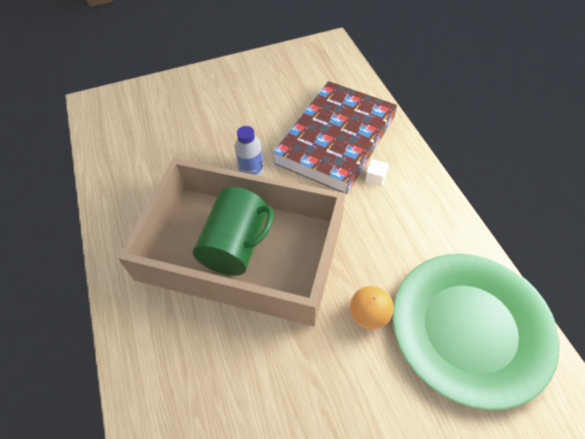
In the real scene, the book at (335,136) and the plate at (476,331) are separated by 41.4 centimeters, point to point.
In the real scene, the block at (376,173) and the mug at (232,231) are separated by 28.7 centimeters, point to point.
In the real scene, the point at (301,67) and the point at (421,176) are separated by 38.6 centimeters, point to point.
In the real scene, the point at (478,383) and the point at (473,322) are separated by 9.0 centimeters, point to point.
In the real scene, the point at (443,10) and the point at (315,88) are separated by 186.4 centimeters, point to point.
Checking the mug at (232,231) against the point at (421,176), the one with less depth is the mug at (232,231).
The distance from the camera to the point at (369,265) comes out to 72.5 centimeters.
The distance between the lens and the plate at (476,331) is 65.7 centimeters.
